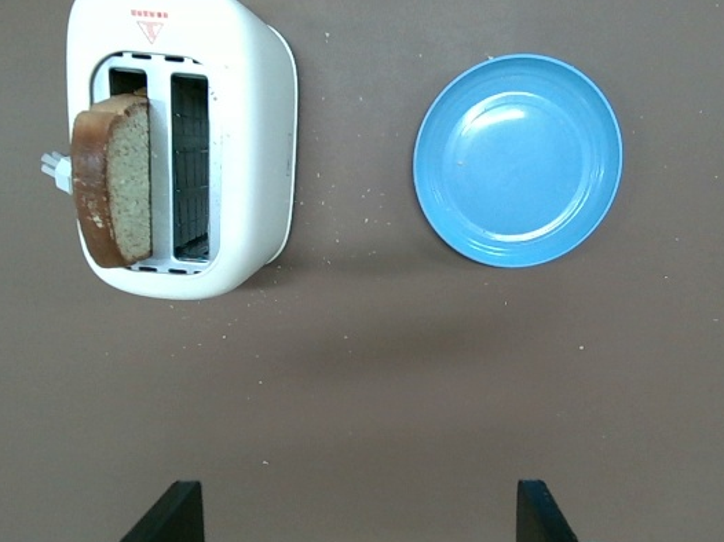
[request] how much left or right till im lined up with the brown crust at (95, 125)
[reply] Left: 16.3 cm
[request] left/right distance from the fingertips to the blue plate at (518, 164)
[reply] Right: 13.0 cm
[request] After a 30 cm push forward along its pointing axis, is the end effector still shy of the brown crust at (95, 125)? True or false?
[reply] False
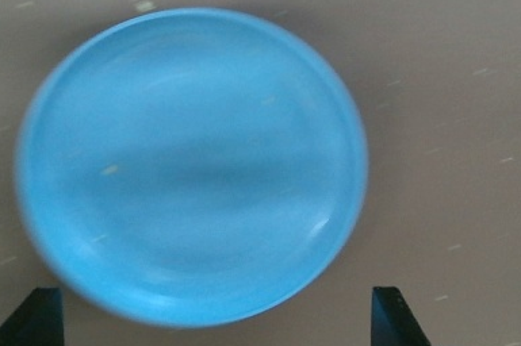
[request] how much left or right till im lined up with the blue plate at (191, 158)
[reply] Left: 2.7 cm
[request] After a 30 cm push forward along its pointing axis, is the end effector still shy of the blue plate at (191, 158)? True or false?
[reply] False
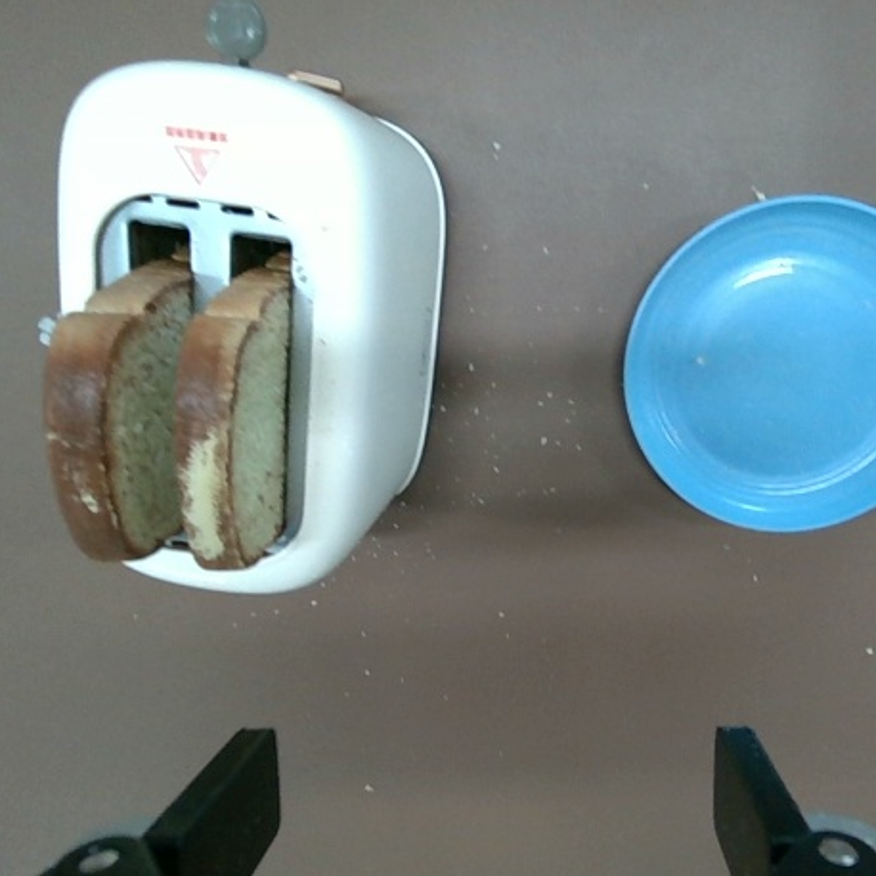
[request] how much left or right till im lined up with the blue plate at (796, 358)
[reply] Right: 16.2 cm
[request] After a 20 cm push forward along its pointing axis, is the end effector still shy of the blue plate at (796, 358)? True or false?
[reply] True
